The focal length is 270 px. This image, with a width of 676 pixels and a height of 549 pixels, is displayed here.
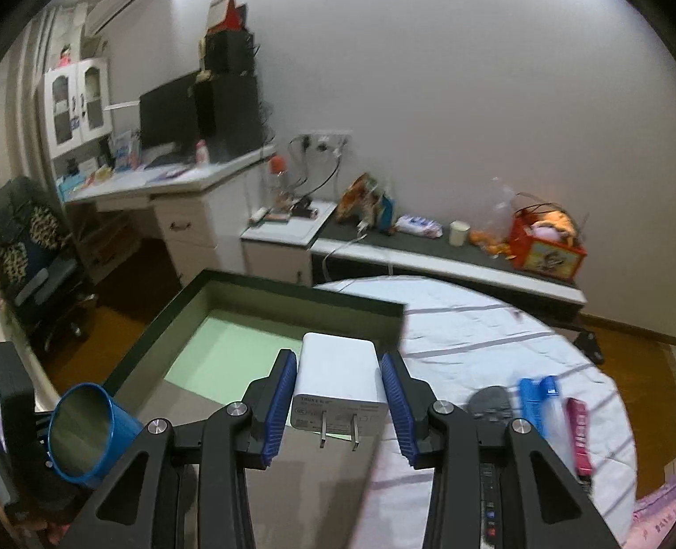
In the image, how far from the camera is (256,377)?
24.5 centimetres

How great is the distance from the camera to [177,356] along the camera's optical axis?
25.9 cm

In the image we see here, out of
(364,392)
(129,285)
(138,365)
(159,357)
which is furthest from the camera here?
(129,285)

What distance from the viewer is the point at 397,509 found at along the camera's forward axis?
5.73 inches

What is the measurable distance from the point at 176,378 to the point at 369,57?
3.989 ft

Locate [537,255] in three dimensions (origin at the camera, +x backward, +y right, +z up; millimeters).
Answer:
(-898, 814, 89)

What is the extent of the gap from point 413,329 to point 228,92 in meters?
1.087

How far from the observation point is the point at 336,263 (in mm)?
1044

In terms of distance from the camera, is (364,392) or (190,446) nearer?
(190,446)

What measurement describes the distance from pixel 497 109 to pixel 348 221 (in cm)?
84.1

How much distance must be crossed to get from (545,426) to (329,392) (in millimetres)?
237

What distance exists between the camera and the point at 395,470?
0.174 metres

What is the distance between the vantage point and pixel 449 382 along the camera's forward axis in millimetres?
242

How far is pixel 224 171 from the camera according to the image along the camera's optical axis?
0.892 metres

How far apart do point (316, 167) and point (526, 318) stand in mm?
1127

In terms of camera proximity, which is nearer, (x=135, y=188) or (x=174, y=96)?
(x=135, y=188)

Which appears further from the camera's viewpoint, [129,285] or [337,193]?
[129,285]

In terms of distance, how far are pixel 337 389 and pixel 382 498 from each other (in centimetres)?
13.9

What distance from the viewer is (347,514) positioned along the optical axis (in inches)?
5.63

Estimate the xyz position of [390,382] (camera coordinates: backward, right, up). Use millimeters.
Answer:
(-98, 20, -41)

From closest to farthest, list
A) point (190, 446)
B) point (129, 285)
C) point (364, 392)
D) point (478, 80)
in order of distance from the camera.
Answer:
point (190, 446), point (364, 392), point (478, 80), point (129, 285)

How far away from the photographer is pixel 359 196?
3.759 feet

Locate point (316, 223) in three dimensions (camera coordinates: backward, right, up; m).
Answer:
(-1.139, -0.088, 0.214)
